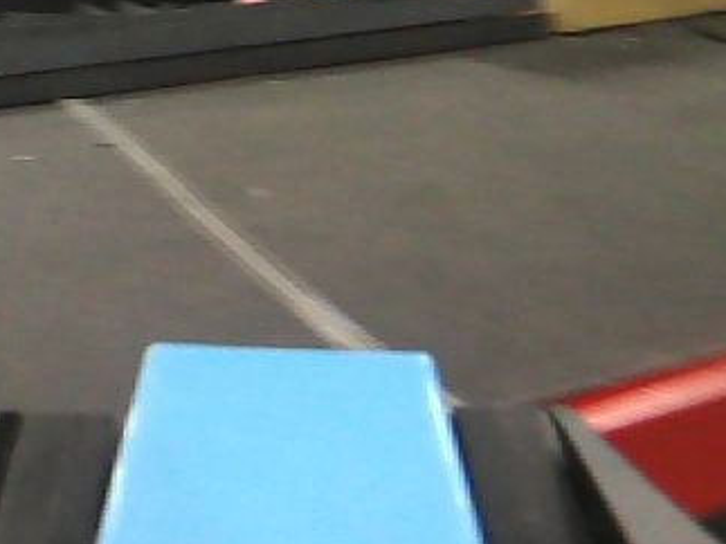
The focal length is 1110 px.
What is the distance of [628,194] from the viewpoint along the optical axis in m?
1.062

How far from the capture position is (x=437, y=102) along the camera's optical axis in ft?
4.344

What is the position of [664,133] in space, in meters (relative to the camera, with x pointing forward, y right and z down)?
(1.208, 0.318, -0.148)

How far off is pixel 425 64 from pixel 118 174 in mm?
570

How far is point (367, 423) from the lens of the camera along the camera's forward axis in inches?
4.01

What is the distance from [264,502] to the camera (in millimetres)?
90

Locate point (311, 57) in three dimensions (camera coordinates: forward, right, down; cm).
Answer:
(153.4, -7.1, -29.8)

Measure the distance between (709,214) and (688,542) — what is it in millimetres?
980

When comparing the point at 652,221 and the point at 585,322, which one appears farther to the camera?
the point at 652,221

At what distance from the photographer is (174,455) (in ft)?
0.310

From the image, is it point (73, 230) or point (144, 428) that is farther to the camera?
point (73, 230)

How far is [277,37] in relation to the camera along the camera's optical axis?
152.1cm

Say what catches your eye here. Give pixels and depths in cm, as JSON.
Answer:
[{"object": "blue block", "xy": [288, 470], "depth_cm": 9.4}]

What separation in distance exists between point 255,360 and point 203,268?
0.800m

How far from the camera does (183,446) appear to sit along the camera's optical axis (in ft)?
0.315

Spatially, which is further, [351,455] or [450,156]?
[450,156]

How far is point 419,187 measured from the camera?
107.3cm

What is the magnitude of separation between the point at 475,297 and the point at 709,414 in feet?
0.656
